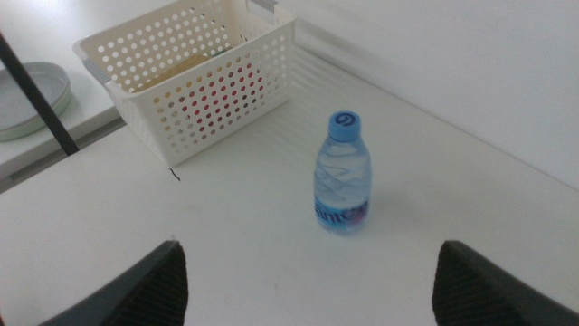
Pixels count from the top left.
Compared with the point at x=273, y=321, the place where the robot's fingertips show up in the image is higher.
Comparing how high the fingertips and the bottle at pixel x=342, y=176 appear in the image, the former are lower.
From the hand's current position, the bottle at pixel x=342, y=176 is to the right.
